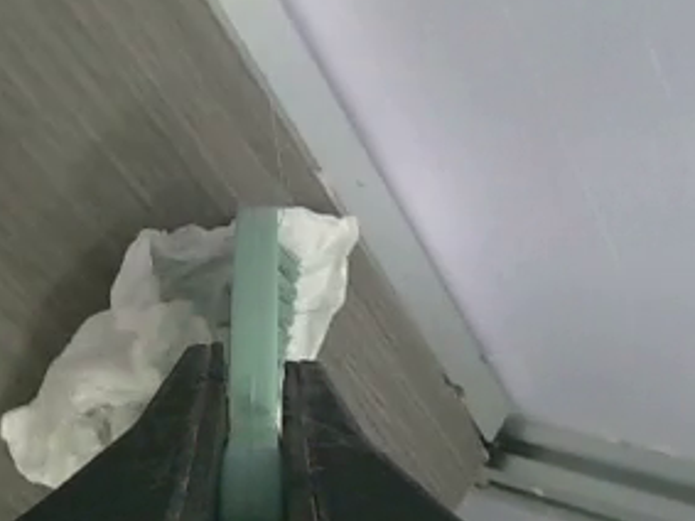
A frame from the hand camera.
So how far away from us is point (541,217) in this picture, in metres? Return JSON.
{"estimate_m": 0.327}
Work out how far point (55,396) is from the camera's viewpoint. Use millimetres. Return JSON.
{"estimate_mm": 239}
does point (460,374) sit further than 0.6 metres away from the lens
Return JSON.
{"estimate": false}
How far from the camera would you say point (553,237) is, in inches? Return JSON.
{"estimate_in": 13.0}
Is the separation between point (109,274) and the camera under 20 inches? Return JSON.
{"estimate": true}
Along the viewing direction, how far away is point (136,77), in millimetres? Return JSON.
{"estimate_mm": 259}
